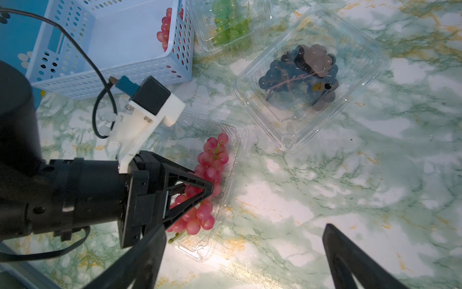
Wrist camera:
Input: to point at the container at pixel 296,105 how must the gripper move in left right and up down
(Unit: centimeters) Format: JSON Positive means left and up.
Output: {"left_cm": -9.2, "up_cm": 1.7}
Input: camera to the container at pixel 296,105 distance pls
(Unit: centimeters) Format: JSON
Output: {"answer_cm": 27.0}
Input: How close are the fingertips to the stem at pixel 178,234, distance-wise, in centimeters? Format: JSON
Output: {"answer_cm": 21.2}
